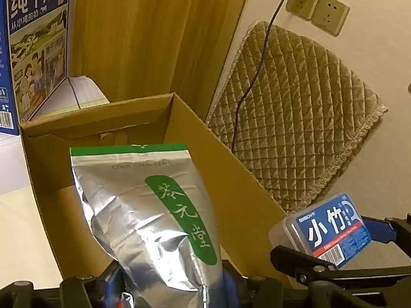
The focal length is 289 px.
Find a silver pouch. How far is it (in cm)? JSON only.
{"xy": [151, 228], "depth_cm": 13.1}
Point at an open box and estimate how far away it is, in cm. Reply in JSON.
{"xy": [217, 158], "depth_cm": 34.2}
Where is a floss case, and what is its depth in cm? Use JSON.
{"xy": [329, 232], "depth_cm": 18.6}
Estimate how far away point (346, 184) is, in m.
0.666
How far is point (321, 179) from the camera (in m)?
0.631
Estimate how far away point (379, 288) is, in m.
0.114
